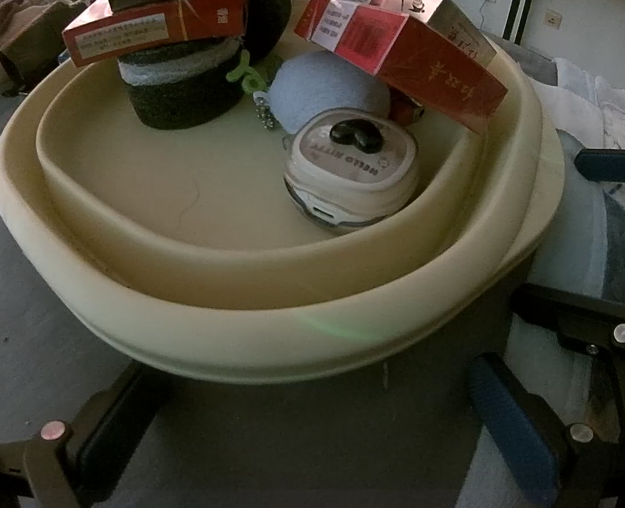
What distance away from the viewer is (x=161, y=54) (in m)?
0.137

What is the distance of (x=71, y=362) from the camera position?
0.387 feet

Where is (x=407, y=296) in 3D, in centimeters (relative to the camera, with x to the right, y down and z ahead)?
(2.2, 1.0, 8.0)

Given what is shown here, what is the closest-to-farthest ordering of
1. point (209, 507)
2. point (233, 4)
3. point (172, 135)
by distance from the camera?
point (209, 507) < point (233, 4) < point (172, 135)

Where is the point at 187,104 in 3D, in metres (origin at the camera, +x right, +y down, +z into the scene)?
(-0.064, -0.077, 0.162)

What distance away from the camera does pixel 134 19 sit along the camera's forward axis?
119mm

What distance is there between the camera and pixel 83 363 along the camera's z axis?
0.389 ft

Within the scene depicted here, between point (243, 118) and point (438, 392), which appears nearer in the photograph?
point (438, 392)

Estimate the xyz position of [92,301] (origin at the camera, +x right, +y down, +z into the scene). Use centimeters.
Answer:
(-5.7, 1.2, 7.8)

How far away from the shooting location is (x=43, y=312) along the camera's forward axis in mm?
131

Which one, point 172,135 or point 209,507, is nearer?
point 209,507

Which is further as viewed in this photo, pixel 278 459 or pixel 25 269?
pixel 25 269

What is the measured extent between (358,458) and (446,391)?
1.59 inches

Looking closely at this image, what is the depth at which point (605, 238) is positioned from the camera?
152 millimetres

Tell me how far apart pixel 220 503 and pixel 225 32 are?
187 millimetres

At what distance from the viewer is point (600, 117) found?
22.9 cm

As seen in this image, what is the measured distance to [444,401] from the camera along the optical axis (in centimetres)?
11.3

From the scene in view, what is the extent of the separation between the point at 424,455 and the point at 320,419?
3.9cm

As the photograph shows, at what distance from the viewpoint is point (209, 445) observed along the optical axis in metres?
0.104

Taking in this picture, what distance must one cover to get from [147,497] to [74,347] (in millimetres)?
70

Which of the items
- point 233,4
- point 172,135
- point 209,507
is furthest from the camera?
point 172,135

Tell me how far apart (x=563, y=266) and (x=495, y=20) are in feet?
7.566
